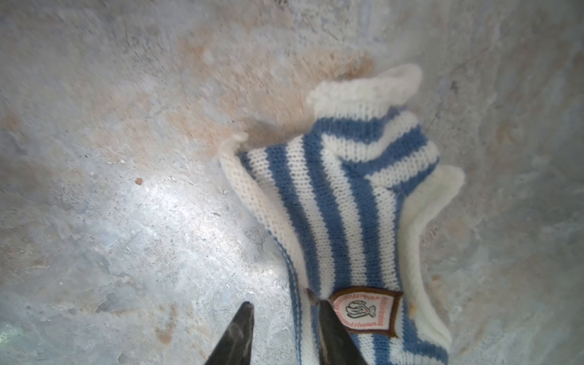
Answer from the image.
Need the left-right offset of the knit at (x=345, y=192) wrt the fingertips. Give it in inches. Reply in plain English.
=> The off-center distance of the knit at (x=345, y=192) from the gripper centerline is 1.3 in to the right.
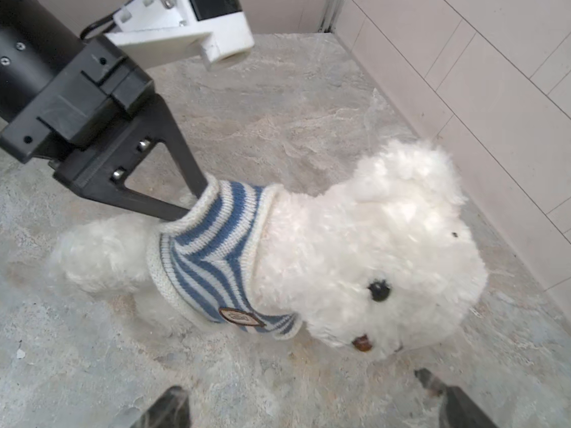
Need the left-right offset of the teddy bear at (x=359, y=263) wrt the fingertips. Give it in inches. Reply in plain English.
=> The off-center distance of the teddy bear at (x=359, y=263) from the gripper centerline is 1.3 in to the right.
